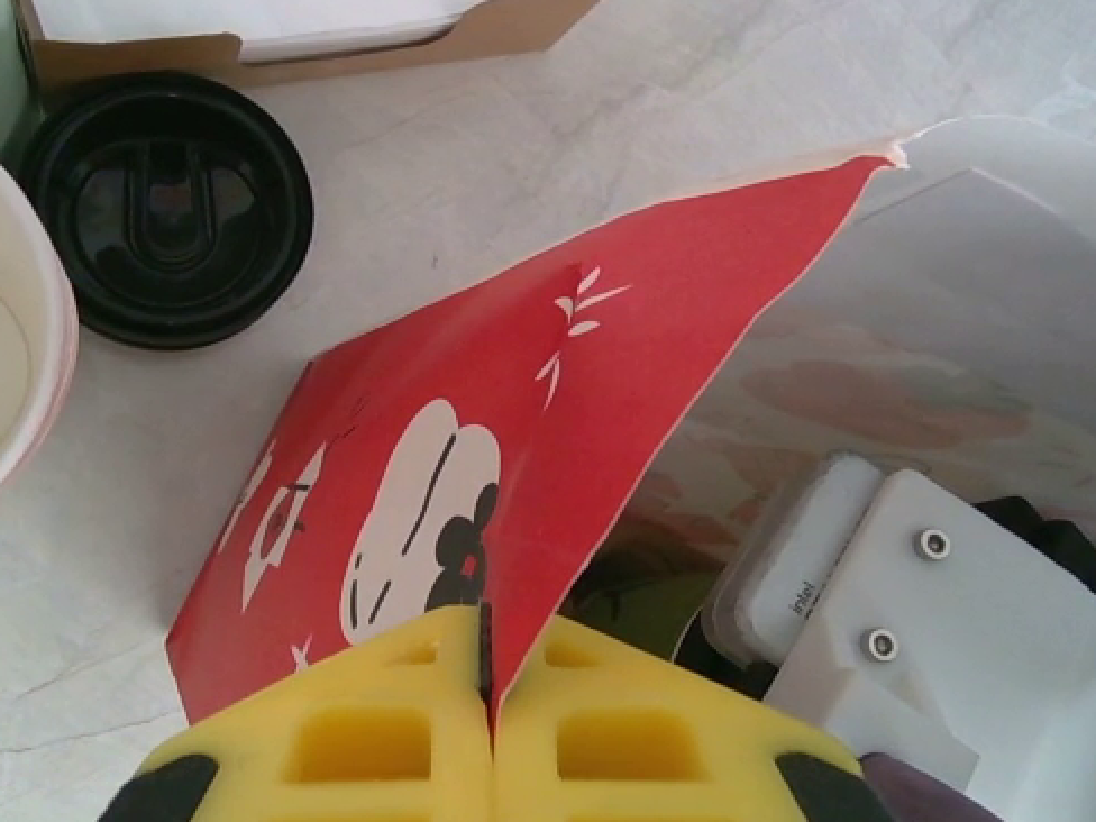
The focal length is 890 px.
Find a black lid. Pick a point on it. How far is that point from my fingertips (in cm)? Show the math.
Where the fingertips would meet: at (495, 660), depth ≈ 9.3 cm
Black lid: at (165, 183), depth ≈ 29.7 cm
Forward = object depth - fingertip depth = 29.7 - 9.3 = 20.4 cm
Right of the fingertips ≈ -11.0 cm
Down from the fingertips ≈ -8.4 cm
Straight-line distance = √(forward² + right² + down²) = √(20.4² + (-11.0)² + (-8.4)²) = 24.7 cm
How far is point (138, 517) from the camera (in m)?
0.297
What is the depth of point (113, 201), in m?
0.290
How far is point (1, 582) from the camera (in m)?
0.279
